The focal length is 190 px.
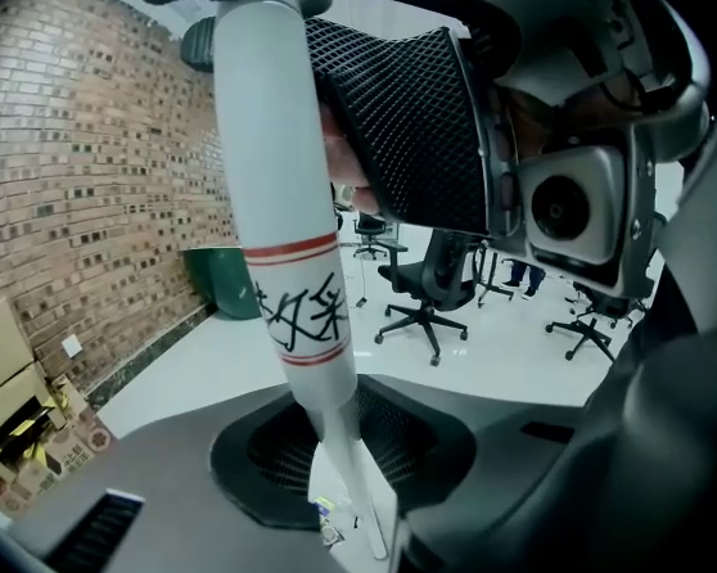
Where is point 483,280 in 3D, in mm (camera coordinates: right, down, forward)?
(1528, -54, 2194)

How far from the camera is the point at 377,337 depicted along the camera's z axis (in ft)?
4.294

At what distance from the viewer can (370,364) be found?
1123 millimetres

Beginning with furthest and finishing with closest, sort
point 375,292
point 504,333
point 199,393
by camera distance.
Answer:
point 375,292 > point 504,333 > point 199,393

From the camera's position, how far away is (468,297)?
3.547ft

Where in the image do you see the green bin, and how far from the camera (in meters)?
[221, 283], 1.160 meters

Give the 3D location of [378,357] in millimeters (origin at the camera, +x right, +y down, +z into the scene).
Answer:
(128, 443, 1179)

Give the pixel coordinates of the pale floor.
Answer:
(221, 366)

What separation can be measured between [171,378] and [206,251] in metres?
0.821

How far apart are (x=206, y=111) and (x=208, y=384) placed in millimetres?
2194

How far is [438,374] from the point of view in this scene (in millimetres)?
1046

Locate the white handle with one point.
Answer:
[280, 197]

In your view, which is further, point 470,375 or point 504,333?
point 504,333

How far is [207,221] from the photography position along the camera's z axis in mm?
1371

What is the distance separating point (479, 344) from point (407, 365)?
589mm

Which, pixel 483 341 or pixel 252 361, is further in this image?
pixel 483 341

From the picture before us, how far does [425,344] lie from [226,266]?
1443 mm

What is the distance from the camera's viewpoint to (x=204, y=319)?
1403 millimetres

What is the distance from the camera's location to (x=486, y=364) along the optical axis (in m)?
1.094

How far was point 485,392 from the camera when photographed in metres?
0.897
